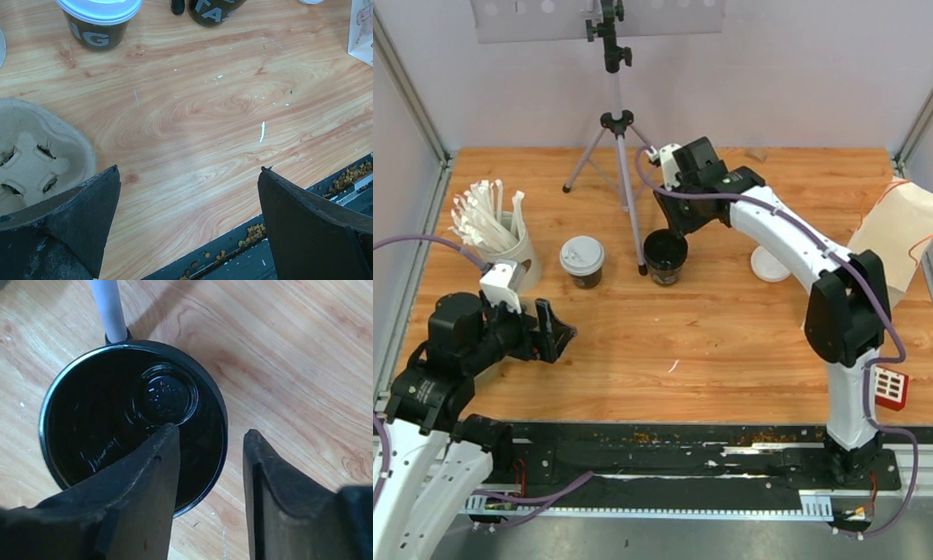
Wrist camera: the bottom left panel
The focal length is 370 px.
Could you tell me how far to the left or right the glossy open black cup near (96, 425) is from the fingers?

Left 6.8 centimetres.

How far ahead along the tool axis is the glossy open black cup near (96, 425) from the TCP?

Approximately 3.8 centimetres.

